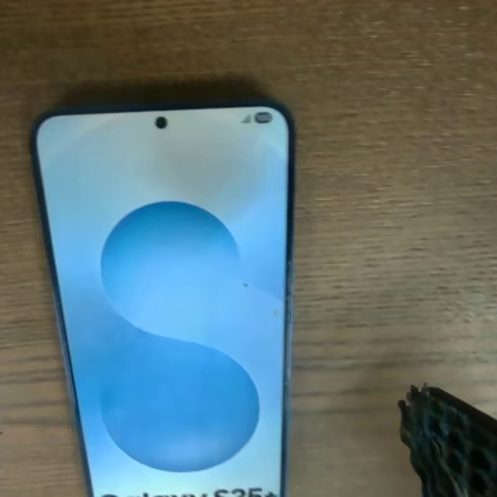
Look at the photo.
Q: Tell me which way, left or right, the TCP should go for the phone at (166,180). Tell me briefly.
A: Measured against the claw, the phone at (166,180) lies left.
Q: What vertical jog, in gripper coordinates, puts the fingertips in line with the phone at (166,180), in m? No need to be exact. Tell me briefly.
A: It's 0.03 m up in the gripper's frame.
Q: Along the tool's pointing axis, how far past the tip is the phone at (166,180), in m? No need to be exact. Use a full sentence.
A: The gripper's remaining advance to be level with the phone at (166,180) is 0.06 m.
